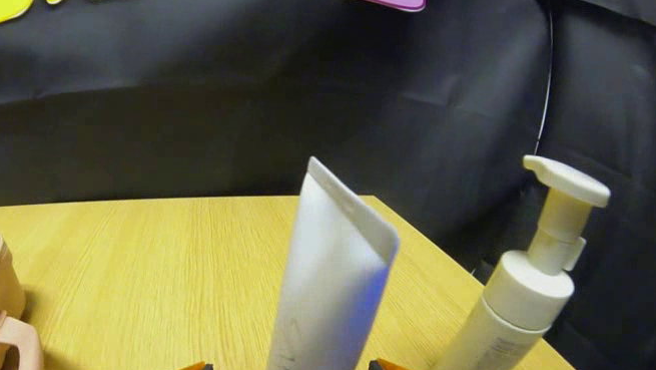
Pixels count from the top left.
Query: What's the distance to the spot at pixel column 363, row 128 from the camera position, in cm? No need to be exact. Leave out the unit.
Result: 49
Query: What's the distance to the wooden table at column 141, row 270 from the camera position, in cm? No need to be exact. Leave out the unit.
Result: 25
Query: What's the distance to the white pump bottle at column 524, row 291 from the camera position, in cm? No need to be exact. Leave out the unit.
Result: 12
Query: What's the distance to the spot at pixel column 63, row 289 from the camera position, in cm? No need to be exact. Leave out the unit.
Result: 19
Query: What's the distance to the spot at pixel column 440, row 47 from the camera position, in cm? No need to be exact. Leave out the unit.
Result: 48
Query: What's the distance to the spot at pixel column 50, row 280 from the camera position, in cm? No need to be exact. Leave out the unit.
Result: 20
